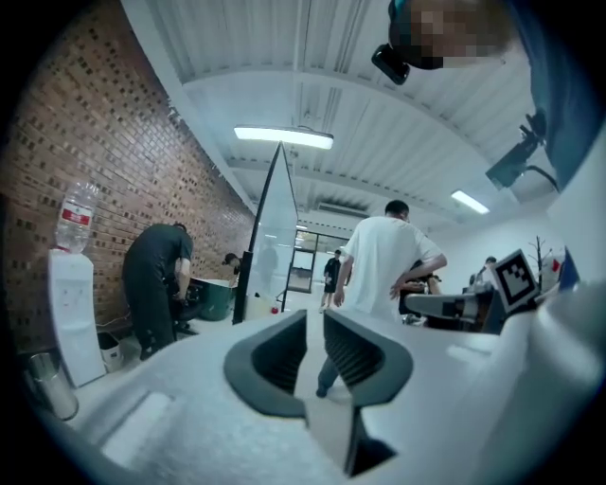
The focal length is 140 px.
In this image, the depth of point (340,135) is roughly 1.54 metres.
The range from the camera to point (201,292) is 1.55 metres.
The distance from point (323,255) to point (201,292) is 3.85 metres.
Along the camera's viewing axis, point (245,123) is 1.47 metres out.
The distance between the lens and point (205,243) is 2.01 metres.
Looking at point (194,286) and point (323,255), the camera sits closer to point (194,286).
